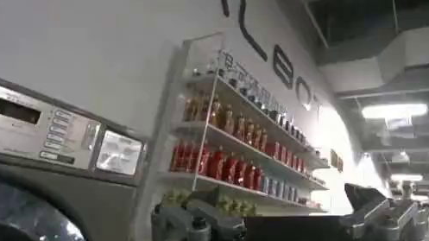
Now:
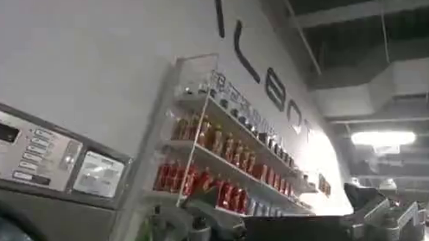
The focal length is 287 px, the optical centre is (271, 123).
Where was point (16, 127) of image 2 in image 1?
[38, 109]
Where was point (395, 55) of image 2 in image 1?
[405, 24]
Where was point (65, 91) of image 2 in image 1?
[77, 78]
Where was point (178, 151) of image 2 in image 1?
[191, 132]
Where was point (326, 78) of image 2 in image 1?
[334, 52]
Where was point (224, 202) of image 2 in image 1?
[240, 179]
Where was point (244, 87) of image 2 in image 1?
[252, 66]
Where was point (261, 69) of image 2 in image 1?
[267, 47]
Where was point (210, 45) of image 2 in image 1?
[214, 25]
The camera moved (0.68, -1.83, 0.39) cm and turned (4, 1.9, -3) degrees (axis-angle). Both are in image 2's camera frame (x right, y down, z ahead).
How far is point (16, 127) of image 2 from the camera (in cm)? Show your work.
Same point in image 1: (38, 109)
Lens distortion: small
With the camera's turn undone = (38, 109) rotated by (-4, -1.9, 3) degrees = (23, 116)
Parallax in y = 116 - 127 = -11 px
Pixels from centre = 116 - 123 = -7 px
Depth = (focal length × move down - pixels from centre × move ahead) / parallax = (287 × (-1.83) - (-7) × 0.39) / (-11) = (-525.21 - (-2.73)) / (-11) = -522.48 / (-11) = 47.5 cm
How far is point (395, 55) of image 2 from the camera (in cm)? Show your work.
Same point in image 1: (405, 24)
Lens distortion: small
With the camera's turn undone = (405, 24) rotated by (-4, -1.9, 3) degrees = (395, 54)
Parallax in y = 54 - 55 = -1 px, too small to triangulate
Depth ≈ 462.2 cm
